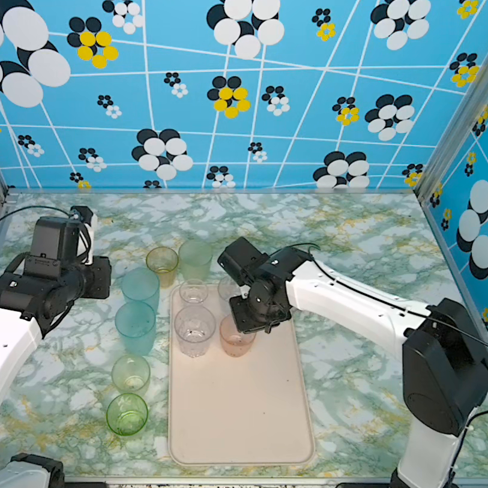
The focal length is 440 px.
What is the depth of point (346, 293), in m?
0.565
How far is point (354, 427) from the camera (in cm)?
83.5
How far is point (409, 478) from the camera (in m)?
0.637
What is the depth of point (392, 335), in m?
0.505
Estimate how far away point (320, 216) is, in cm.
117.6
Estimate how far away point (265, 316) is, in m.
0.753
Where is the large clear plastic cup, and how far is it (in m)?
(194, 328), 0.950 m
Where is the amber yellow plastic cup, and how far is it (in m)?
(163, 260), 1.034 m
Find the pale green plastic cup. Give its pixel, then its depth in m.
(129, 373), 0.897 m
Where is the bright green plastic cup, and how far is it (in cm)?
(126, 414), 85.3 cm
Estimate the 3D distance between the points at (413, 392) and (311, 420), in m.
0.372
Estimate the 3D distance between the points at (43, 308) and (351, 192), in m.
0.980
